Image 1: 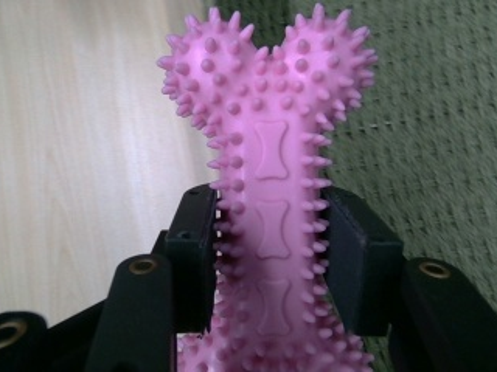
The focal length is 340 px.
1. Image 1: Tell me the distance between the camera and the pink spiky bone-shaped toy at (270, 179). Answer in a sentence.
In camera coordinates, the pink spiky bone-shaped toy at (270, 179) has a depth of 3.0 inches.
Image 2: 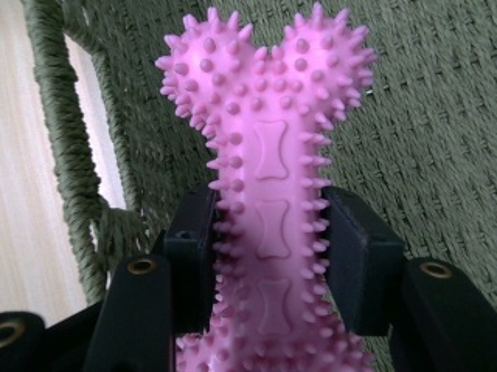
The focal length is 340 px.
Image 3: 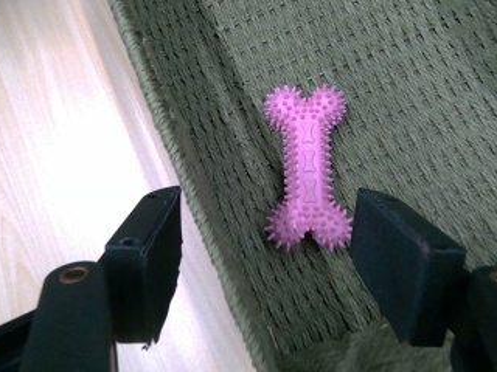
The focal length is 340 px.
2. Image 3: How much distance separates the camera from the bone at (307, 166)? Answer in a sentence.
The camera is separated from the bone at (307, 166) by 9.0 inches.
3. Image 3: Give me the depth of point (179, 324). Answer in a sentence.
The picture puts point (179, 324) at a depth of 9.8 inches.
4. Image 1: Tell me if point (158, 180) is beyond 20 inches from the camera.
nope
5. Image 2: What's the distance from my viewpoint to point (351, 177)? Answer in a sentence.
Looking through the camera, point (351, 177) is about 8.3 inches away.
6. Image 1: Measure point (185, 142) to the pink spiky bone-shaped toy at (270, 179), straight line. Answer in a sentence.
Point (185, 142) and the pink spiky bone-shaped toy at (270, 179) sit about 8.2 inches from each other.
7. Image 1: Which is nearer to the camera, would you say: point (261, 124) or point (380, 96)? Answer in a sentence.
Of the two, point (261, 124) and point (380, 96), the one nearest the camera is point (261, 124).
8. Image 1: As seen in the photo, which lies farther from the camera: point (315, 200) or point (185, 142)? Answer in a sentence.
Between point (185, 142) and point (315, 200), the one that lies farther from the camera is point (185, 142).
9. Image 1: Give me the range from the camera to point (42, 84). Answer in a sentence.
Seen from the camera, point (42, 84) lies at a depth of 11.6 inches.
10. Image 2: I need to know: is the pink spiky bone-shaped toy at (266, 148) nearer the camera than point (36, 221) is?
yep
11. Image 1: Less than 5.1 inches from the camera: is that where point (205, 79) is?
yep
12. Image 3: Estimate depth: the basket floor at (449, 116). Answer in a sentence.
The basket floor at (449, 116) appears at a camera distance of 10.2 inches.
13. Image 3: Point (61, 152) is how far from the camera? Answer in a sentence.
From where the picture was taken, point (61, 152) is about 11.0 inches away.
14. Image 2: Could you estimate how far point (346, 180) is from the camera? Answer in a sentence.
Seen from the camera, point (346, 180) lies at a depth of 8.3 inches.
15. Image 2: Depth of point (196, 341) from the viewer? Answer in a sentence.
The camera sees point (196, 341) at a depth of 3.3 inches.
